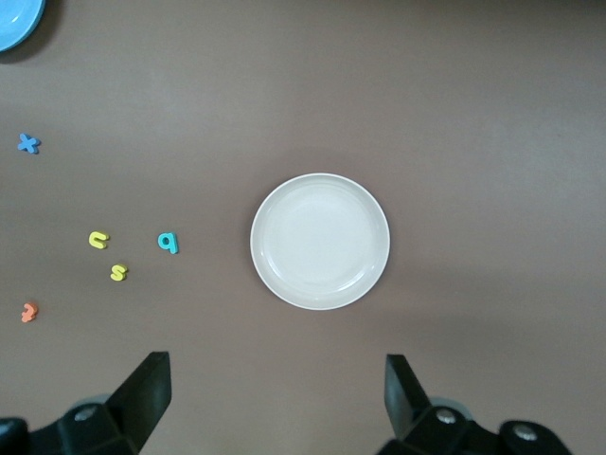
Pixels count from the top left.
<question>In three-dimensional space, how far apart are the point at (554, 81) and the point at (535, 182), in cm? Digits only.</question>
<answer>13.8</answer>
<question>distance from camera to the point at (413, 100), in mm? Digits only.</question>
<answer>512</answer>
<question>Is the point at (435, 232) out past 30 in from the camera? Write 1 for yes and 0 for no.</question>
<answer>0</answer>
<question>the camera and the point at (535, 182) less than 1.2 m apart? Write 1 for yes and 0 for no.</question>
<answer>1</answer>
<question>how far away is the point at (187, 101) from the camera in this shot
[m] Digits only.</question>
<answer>0.523</answer>
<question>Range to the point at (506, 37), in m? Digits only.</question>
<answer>0.496</answer>
